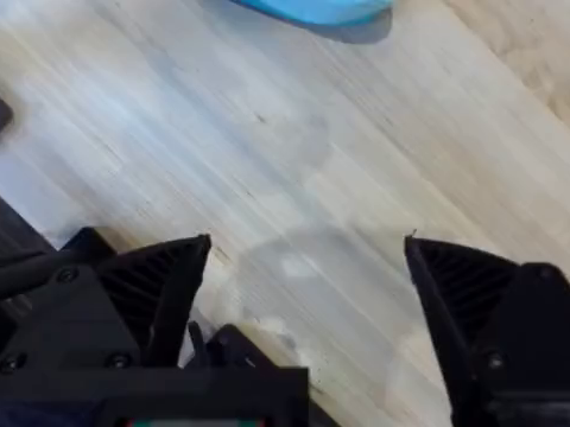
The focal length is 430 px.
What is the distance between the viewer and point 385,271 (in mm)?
438

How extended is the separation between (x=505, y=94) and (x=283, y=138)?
0.229 meters

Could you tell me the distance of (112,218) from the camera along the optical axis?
17.61 inches

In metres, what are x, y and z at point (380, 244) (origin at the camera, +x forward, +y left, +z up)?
(0.438, -0.097, -0.032)

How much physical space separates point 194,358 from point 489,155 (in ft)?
1.190

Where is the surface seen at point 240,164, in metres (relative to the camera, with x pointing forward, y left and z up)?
(0.440, 0.045, 0.050)

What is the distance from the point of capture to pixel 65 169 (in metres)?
0.447

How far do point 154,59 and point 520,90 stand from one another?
37.0cm

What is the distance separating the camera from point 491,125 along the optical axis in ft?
1.409

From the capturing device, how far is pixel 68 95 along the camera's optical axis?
0.445 meters

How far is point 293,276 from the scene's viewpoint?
0.442 metres

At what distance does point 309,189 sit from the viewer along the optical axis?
438 millimetres

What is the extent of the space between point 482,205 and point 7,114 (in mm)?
484

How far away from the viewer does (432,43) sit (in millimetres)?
429

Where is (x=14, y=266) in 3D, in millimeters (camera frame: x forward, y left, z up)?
(326, 197, -39)

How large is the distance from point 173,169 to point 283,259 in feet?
0.469

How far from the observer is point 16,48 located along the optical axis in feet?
1.458

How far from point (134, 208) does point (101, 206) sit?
0.034 meters
